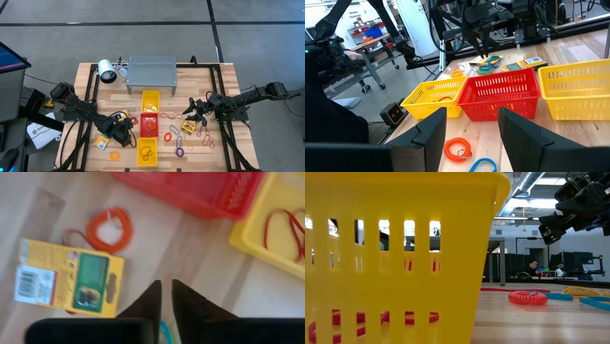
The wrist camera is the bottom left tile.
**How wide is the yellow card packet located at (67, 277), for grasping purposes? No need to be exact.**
I'd say 69 millimetres.

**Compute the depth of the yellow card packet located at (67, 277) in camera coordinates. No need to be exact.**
167 millimetres from the camera.

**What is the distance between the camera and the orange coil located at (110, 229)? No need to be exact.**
About 182 millimetres from the camera.

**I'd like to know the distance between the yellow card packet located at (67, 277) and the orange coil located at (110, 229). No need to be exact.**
Somewhere around 71 millimetres.

